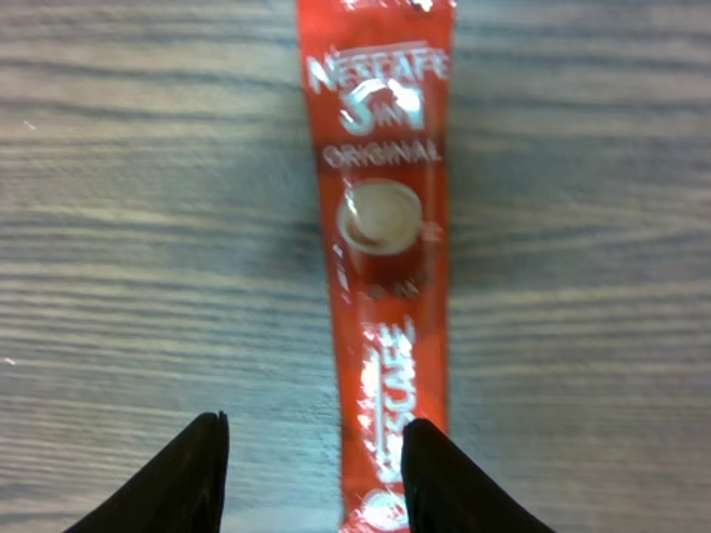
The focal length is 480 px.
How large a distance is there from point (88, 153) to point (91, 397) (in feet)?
0.24

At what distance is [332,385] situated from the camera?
0.14m

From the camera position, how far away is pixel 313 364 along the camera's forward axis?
13.4 centimetres

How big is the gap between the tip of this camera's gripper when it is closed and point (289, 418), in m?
0.05

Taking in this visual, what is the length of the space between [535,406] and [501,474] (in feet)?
0.08

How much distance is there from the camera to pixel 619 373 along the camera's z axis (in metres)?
0.13

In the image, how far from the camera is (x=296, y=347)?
0.13m

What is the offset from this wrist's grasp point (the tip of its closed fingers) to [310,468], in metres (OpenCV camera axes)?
(-0.006, 0.026, 0.049)

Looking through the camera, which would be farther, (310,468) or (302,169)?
(310,468)

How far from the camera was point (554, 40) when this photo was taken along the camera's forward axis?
108 millimetres

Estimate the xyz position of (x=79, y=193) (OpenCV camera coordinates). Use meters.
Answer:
(-0.074, -0.020, 0.121)

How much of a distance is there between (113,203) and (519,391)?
12.0 cm

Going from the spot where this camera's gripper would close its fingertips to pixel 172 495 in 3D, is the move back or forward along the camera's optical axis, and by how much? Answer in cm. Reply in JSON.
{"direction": "back", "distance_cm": 3.1}

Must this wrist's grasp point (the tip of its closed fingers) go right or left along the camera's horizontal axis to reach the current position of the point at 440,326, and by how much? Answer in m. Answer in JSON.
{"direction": "right", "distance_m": 0.030}

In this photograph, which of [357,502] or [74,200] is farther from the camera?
[357,502]

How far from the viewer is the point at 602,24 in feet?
0.35

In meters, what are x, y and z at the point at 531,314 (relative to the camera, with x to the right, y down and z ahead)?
(0.045, 0.012, 0.127)

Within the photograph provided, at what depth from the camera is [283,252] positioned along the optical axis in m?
0.12

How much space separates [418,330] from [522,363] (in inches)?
1.15

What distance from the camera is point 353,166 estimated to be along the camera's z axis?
0.384 ft

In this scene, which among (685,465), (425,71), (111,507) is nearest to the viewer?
(111,507)

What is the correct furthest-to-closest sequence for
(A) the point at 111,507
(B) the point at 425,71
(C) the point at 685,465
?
(C) the point at 685,465, (B) the point at 425,71, (A) the point at 111,507

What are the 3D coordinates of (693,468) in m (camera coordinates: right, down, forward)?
(0.092, 0.055, 0.138)

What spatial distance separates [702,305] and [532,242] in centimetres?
4.5

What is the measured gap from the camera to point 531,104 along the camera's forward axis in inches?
4.41
